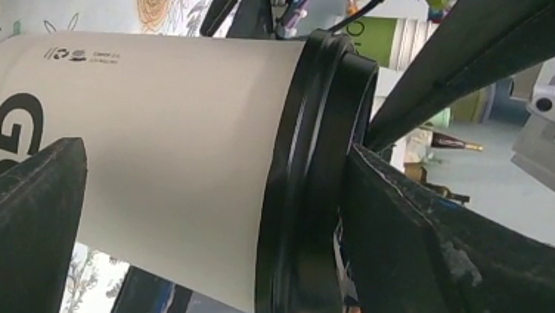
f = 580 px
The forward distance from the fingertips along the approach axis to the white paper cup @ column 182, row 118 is 0.7 centimetres.
